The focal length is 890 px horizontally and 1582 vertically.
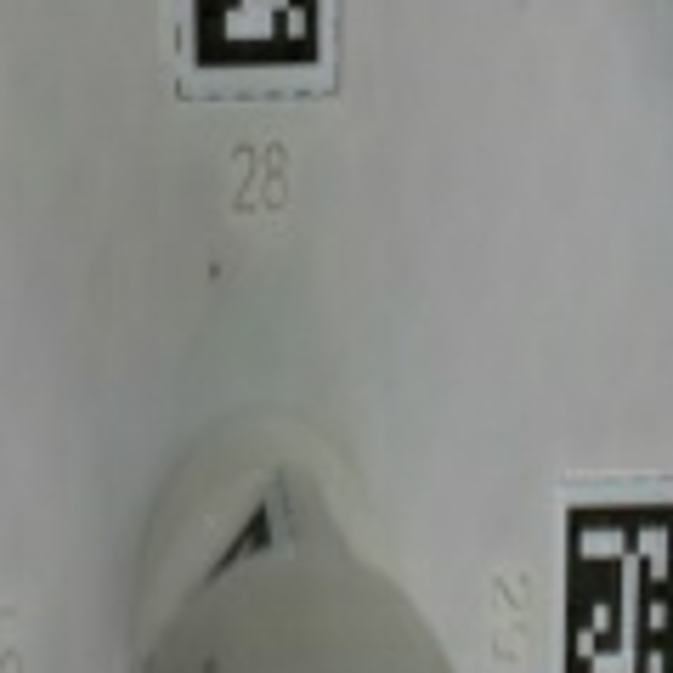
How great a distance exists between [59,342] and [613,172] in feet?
0.302

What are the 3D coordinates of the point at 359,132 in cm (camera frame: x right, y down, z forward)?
(0.4, -1.9, 14.6)

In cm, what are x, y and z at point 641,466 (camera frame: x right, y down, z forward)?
(5.2, 1.2, 15.7)

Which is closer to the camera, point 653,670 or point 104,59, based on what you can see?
point 104,59

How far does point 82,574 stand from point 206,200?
0.040m

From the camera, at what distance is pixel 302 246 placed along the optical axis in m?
0.146

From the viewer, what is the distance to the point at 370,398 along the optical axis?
149 millimetres

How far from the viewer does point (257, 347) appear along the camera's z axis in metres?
0.145

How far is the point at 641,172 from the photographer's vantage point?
153mm

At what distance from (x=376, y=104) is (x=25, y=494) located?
0.220ft

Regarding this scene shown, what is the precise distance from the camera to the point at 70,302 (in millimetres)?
140

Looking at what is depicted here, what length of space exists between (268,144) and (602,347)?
5.9cm

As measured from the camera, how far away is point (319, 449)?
146 millimetres

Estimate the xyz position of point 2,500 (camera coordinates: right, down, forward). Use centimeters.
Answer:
(-5.4, 1.5, 14.0)

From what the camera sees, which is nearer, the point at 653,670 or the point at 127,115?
the point at 127,115

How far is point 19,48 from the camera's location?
0.446 feet

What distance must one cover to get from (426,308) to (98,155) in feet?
0.181

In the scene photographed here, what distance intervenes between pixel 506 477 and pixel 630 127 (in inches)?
1.50

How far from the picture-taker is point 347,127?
14.5 centimetres

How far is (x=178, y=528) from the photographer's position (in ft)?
0.462
